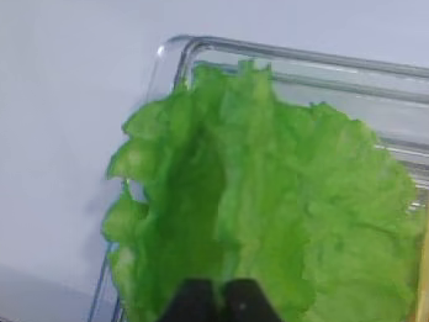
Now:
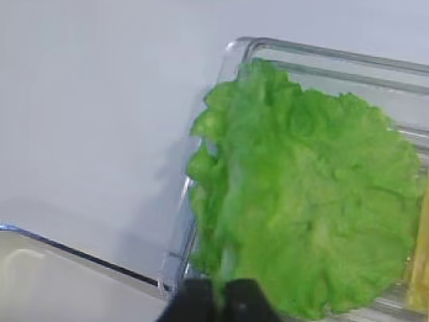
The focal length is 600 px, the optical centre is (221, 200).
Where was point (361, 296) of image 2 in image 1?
out of view
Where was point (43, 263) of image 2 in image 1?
out of view
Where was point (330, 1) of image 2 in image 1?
out of view
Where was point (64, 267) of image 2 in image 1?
out of view
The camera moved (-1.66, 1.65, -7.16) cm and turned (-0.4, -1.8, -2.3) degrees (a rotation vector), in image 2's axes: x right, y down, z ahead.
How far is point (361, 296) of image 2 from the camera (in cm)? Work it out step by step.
In image 1: out of view, so can't triangulate
Depth by eye ≈ 29.6 cm
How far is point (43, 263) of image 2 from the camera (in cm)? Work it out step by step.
In image 1: out of view, so can't triangulate
Depth by eye ≈ 37.9 cm
